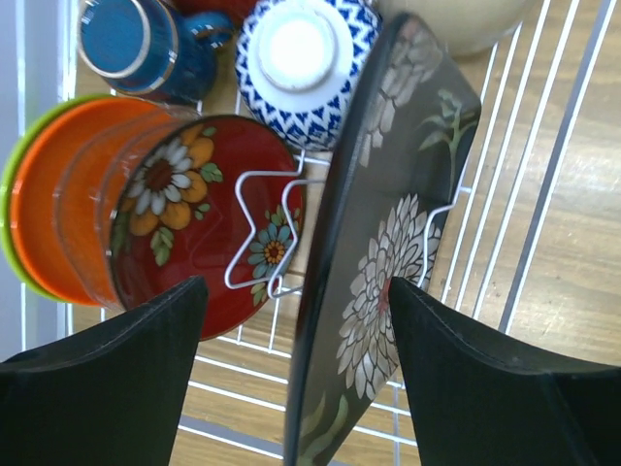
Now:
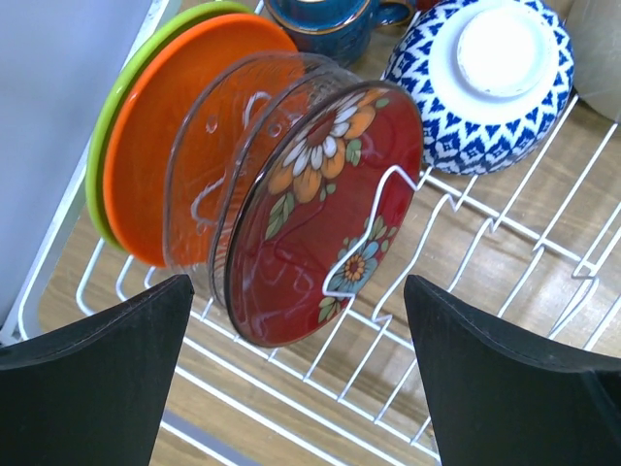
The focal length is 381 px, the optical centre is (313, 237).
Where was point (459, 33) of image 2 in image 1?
[258, 45]
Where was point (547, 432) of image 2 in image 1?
on the gripper
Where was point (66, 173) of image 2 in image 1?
hidden
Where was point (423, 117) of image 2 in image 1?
[266, 120]
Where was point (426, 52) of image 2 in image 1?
[246, 67]
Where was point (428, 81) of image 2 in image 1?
[255, 90]
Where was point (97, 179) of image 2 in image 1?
[21, 267]
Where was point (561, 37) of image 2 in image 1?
[347, 12]
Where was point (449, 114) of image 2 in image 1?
[281, 112]
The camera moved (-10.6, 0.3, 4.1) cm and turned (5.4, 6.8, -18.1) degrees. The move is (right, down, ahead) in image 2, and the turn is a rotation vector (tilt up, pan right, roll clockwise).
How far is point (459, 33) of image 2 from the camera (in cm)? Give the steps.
Match in image 1: (258, 45)
Lens distortion: small
Corrected for the turn = (258, 45) rotated by (-5.4, -6.8, 18.1) degrees = (271, 71)
Parallax in x = 271 − 459 = -188 px
Pixels from centre = 271 − 313 = -42 px
Depth = (focal length × move right − pixels from centre × move ahead) / parallax = (381 × (-10.6) − (-42) × 4.1) / (-188) = (-4038.6 − (-172.2)) / (-188) = -3866.4 / (-188) = 20.6 cm
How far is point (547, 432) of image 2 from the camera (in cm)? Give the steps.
Match in image 1: it moves with the camera, so can't triangulate
Depth ≈ 6.1 cm
